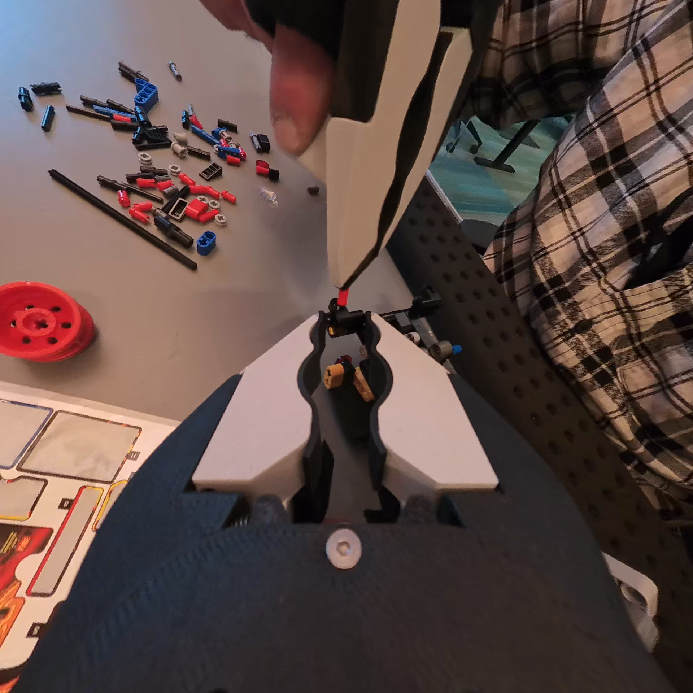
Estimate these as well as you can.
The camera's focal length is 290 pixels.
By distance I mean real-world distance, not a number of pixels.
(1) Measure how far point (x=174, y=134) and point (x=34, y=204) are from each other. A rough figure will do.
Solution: 11 cm
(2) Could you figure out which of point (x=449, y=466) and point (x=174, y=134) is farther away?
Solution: point (x=174, y=134)
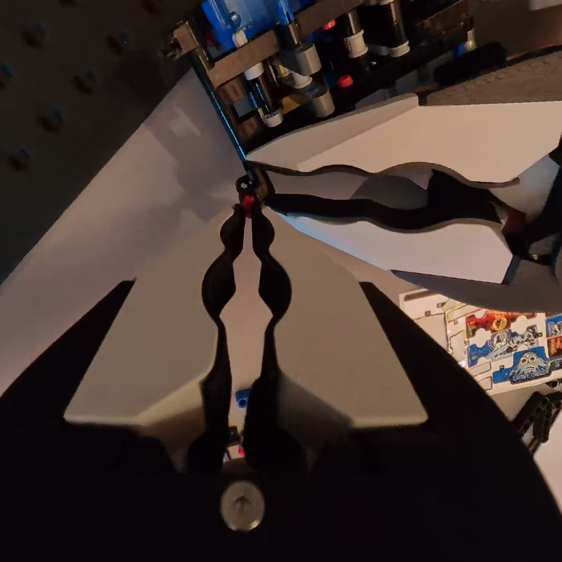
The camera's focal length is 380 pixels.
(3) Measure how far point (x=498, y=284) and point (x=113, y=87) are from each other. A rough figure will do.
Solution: 17 cm
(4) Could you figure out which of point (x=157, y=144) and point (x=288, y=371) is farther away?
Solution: point (x=157, y=144)
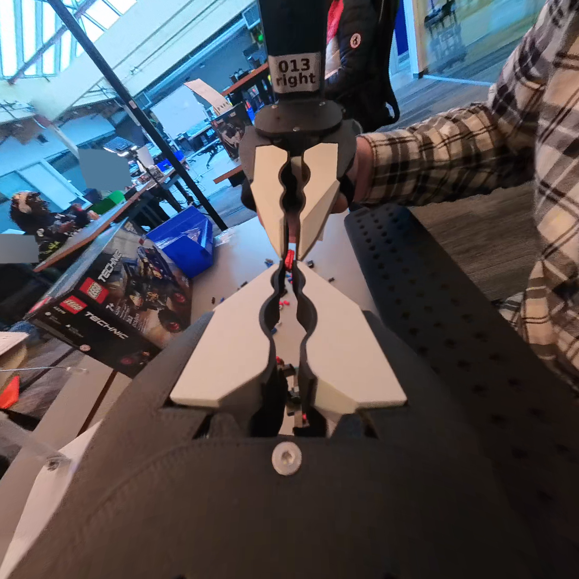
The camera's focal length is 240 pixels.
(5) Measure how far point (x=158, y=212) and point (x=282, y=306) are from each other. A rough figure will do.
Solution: 342 cm
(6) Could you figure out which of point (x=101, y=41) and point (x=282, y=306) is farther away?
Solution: point (x=101, y=41)
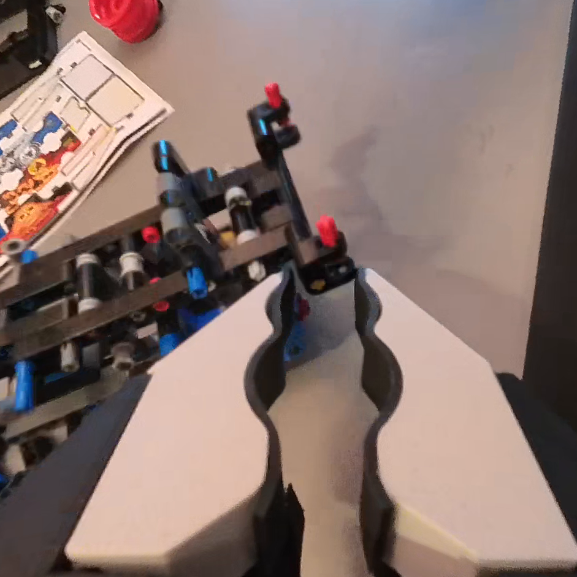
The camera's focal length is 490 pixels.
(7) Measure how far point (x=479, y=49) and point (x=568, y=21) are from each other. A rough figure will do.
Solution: 3 cm
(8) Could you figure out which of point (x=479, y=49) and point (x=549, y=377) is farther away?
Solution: point (x=479, y=49)
